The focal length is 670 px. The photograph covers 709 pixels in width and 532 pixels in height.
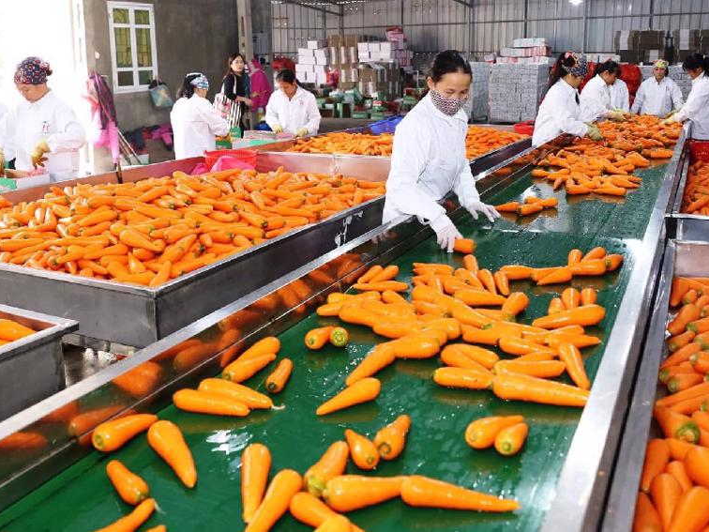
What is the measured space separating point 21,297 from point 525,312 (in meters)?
2.11

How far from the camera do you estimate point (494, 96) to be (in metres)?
14.8

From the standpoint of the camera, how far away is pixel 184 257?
3.18m

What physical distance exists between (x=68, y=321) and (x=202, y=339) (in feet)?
2.24

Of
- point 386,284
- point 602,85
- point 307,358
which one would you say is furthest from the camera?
point 602,85

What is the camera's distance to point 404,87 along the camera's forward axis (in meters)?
18.3

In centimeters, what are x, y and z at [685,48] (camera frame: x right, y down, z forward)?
(721, -474, 1457)

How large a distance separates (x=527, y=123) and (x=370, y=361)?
23.8ft

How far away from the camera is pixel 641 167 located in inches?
200

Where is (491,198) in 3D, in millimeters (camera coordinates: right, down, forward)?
(871, -428, 4242)

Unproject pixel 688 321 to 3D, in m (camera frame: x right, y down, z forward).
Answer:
(1.20, 0.20, 2.39)

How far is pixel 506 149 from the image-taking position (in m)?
6.09

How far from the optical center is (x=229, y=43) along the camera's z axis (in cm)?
1131

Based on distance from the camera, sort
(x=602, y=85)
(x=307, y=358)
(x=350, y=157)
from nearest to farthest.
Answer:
(x=307, y=358) → (x=350, y=157) → (x=602, y=85)

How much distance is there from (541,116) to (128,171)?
3.82 m

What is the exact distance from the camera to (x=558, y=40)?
738 inches

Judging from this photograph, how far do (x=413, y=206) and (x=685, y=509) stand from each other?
2.00 meters

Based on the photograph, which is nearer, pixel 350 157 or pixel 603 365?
pixel 603 365

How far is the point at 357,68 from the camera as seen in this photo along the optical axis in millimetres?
16359

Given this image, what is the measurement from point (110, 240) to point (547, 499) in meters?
2.53

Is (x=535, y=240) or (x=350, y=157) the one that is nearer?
(x=535, y=240)

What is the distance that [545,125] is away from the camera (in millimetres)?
6363

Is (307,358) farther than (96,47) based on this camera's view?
No
